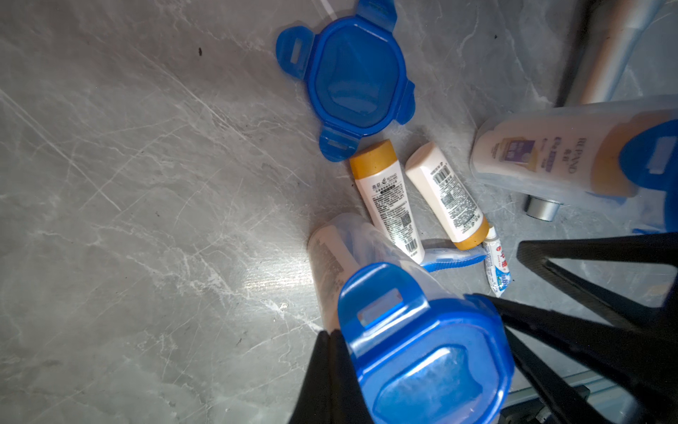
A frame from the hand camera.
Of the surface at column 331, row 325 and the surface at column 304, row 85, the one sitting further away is the surface at column 304, row 85.
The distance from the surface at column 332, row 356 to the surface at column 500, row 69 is 0.292 m.
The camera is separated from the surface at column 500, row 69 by 0.237 m.
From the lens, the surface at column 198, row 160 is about 0.188 m away.
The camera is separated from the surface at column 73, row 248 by 0.181 m.
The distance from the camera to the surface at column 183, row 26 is 0.166 m.
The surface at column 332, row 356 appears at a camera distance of 0.078 m.
